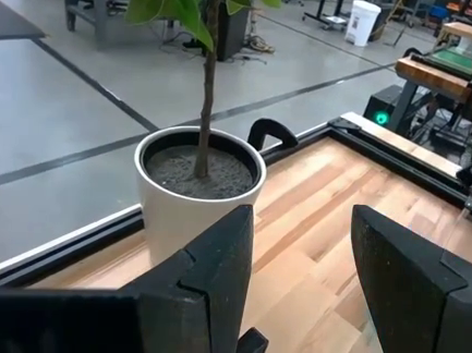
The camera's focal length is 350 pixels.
TCP advance needed to reach the pot near (179,216) - 18.8 centimeters
fingertip-to-pot near (179,216) lateral offset - 9.7 centimeters left
